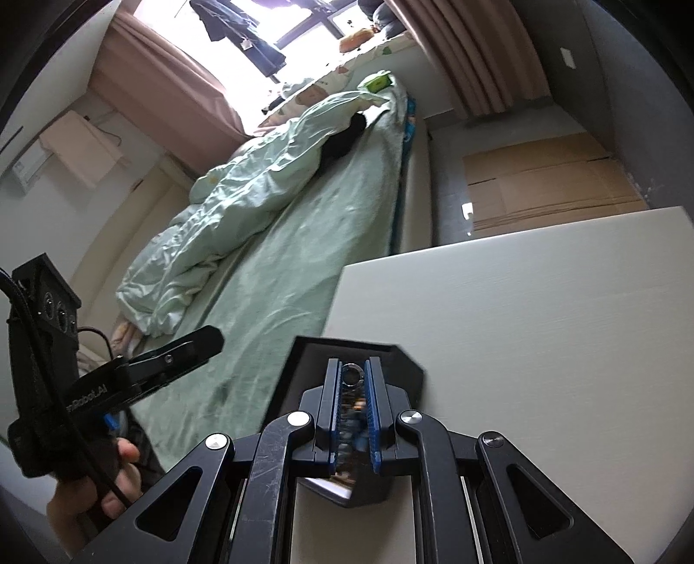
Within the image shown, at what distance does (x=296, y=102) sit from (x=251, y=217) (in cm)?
127.0

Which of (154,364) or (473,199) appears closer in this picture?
(154,364)

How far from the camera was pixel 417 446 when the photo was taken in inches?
2.72

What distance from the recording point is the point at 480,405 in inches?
6.55

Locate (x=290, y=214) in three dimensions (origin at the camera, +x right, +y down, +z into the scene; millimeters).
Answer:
(-137, -193, 576)

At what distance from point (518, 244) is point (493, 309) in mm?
73

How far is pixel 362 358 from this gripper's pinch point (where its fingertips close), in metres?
0.077

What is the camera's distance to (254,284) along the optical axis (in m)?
0.485

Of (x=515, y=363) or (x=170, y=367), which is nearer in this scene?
(x=170, y=367)

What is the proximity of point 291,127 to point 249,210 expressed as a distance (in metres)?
0.621

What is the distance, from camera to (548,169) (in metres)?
0.718

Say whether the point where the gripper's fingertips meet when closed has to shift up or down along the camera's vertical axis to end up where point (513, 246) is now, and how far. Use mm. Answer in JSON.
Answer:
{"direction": "up", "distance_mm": 86}

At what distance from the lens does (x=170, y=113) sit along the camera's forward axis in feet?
4.169

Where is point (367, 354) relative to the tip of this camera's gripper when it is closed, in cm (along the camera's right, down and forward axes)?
(1.1, 0.5, 6.8)

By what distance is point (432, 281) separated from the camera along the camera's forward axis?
0.252 m

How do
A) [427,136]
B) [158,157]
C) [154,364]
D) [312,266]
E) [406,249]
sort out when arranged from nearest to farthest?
[154,364] → [312,266] → [406,249] → [427,136] → [158,157]

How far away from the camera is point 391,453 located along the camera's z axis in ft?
0.223

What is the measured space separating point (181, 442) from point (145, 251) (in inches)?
45.35

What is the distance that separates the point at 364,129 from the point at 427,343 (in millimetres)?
658

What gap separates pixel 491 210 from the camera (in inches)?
31.74

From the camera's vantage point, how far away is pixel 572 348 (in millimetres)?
141

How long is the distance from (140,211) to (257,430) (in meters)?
2.273

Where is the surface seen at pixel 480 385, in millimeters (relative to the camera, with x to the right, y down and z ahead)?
(97, 64, 175)

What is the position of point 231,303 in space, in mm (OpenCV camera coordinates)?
(-242, 10, 504)

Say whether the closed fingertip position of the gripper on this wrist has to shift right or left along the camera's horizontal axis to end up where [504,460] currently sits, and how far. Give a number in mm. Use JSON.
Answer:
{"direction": "right", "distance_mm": 41}

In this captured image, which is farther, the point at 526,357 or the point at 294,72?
the point at 294,72

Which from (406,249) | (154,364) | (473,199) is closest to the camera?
(154,364)
